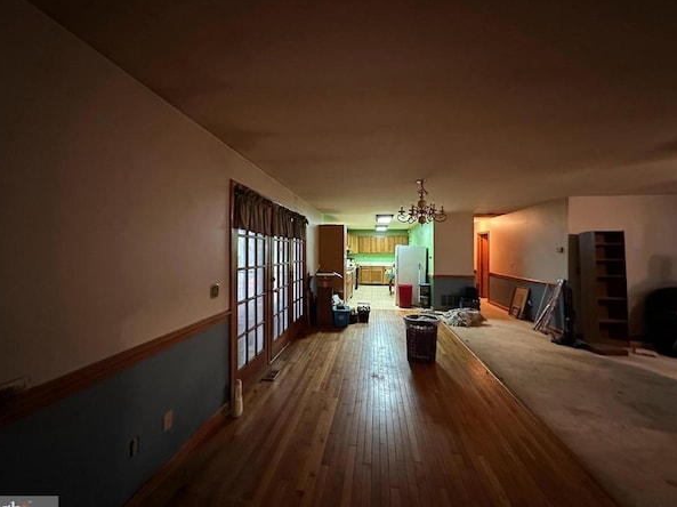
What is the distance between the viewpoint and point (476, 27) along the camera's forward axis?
4.06ft

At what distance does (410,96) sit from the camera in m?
1.80

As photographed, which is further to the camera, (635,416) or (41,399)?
(635,416)

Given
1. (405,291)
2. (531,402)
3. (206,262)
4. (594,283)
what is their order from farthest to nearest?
(405,291)
(594,283)
(531,402)
(206,262)

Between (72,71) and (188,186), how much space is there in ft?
3.00

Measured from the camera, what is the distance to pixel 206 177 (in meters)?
2.35

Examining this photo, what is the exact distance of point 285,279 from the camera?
465 centimetres

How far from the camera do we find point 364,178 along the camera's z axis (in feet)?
12.6

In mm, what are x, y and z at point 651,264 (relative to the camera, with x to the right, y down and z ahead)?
(5014, 173, 4917)

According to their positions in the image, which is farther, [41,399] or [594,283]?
[594,283]

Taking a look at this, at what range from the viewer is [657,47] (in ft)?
4.51

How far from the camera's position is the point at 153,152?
1.78m

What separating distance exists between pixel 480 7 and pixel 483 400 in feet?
10.1

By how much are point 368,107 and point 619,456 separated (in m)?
2.95

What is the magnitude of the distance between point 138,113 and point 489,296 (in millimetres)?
8953

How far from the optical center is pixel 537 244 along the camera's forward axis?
607 cm

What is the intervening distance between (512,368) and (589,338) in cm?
198

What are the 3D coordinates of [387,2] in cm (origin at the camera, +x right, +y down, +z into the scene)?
(18, -93, 111)

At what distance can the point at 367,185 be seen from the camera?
4241mm

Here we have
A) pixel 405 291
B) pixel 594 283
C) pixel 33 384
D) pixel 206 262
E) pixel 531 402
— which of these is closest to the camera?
pixel 33 384

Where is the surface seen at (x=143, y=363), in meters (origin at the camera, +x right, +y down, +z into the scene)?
(-1.13, 0.63, 1.73)

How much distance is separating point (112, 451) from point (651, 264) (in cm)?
708

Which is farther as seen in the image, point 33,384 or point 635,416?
point 635,416
